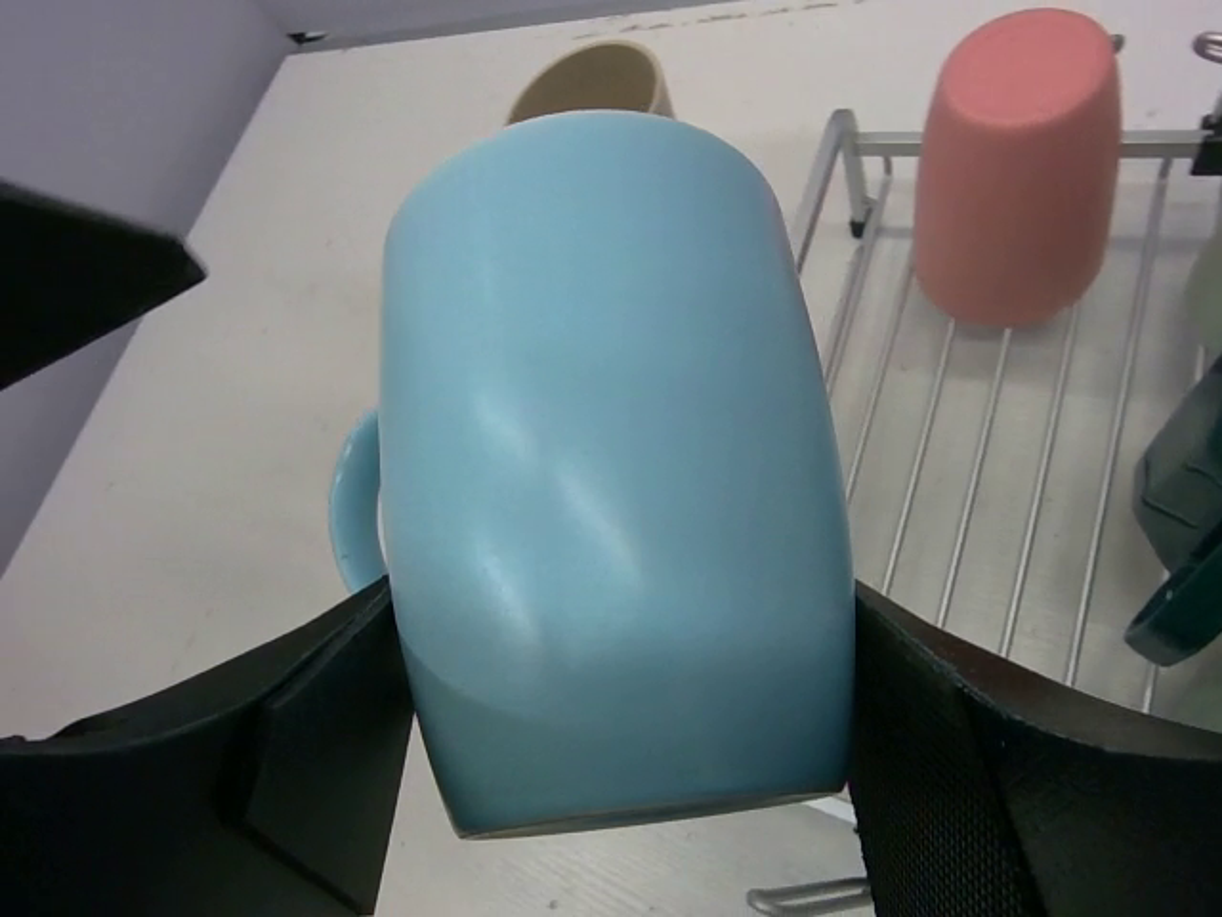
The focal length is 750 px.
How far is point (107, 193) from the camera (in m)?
0.692
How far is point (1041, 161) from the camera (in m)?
0.247
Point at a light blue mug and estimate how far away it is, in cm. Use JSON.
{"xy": [611, 440], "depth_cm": 9.7}
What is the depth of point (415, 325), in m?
0.112
